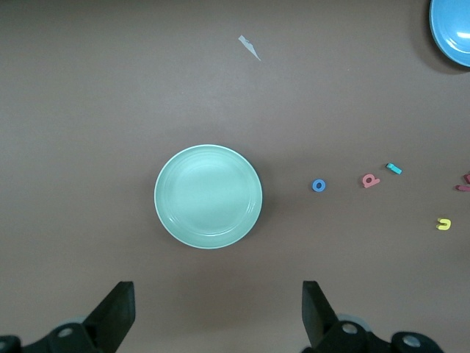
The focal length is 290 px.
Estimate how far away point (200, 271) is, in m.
0.576
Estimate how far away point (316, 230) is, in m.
0.571
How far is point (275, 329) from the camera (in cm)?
60.9
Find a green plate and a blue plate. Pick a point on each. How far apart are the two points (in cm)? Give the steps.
Green plate: at (208, 187), depth ≈ 54.0 cm
Blue plate: at (449, 15), depth ≈ 49.8 cm
Difference in the image plane ≈ 52.6 cm
Depth difference = 54.0 − 49.8 = 4.2 cm
Total distance = √(difference in the image plane² + depth difference²) = √(52.6² + 4.2²) = 52.8 cm
